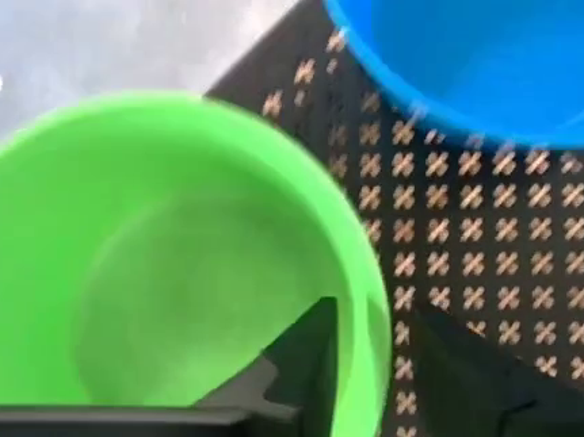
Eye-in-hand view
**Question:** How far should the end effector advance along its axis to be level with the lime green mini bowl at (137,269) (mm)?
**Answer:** roughly 45 millimeters

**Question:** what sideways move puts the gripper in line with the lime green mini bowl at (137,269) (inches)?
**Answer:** left: 3.2 inches

